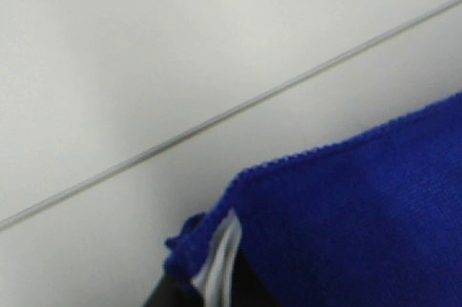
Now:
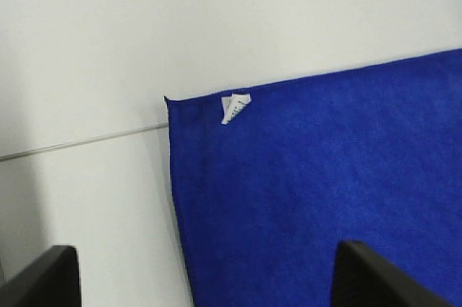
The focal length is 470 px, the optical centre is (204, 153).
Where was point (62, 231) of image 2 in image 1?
out of view
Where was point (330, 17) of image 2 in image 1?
out of view
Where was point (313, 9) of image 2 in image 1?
out of view
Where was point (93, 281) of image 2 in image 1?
out of view
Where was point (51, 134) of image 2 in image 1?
out of view
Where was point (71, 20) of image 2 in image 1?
out of view
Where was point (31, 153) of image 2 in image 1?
out of view
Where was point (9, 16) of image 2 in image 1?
out of view
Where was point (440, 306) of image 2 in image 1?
on the gripper
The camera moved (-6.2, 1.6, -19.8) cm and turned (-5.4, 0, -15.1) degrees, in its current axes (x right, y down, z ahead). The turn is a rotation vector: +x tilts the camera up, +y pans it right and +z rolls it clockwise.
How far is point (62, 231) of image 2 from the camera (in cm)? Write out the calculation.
In image 1: out of view, so can't triangulate
Estimated depth ≈ 37.4 cm
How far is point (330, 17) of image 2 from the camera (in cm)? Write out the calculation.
In image 1: out of view, so can't triangulate
Estimated depth ≈ 43.3 cm
